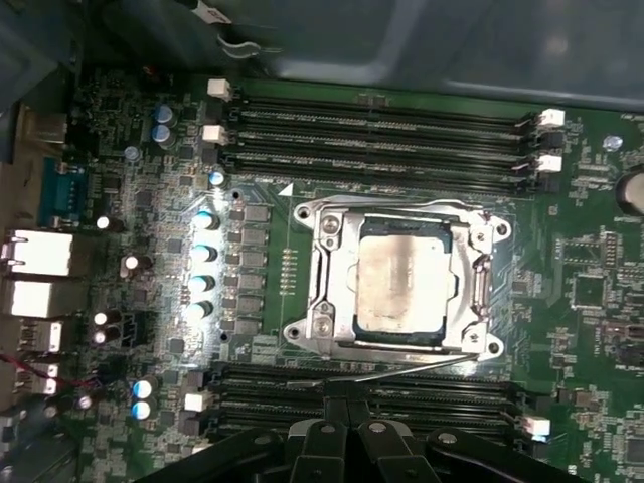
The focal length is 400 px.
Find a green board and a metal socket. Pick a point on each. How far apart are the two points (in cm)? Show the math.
Green board: pixel (583, 253), depth ≈ 19.2 cm
Metal socket: pixel (320, 286), depth ≈ 18.3 cm
Gap in the image plane ≈ 12.8 cm
Depth gap = 19.2 - 18.3 = 0.9 cm
Straight-line distance = √(gap in the image plane² + depth gap²) = √(12.8² + 0.9²) = 12.8 cm
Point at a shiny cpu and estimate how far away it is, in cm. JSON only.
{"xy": [404, 278], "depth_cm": 18.1}
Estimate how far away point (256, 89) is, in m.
0.19
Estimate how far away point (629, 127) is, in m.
0.19
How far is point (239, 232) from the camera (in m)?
0.19
